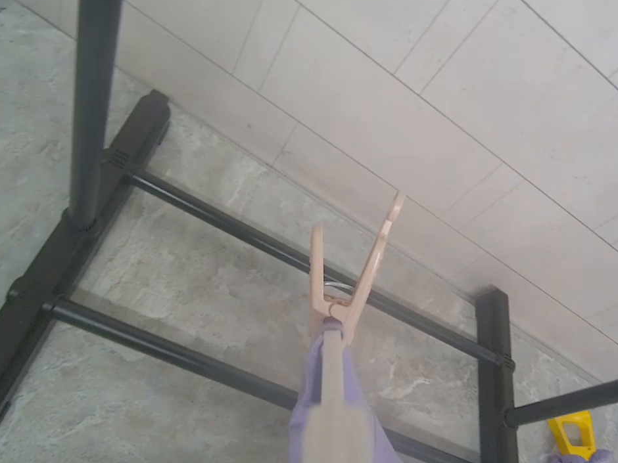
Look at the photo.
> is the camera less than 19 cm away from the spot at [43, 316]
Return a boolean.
false
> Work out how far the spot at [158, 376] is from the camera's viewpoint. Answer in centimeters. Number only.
41.5
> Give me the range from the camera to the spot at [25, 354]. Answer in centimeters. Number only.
35.7
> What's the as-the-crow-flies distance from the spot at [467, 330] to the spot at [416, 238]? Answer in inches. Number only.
5.8
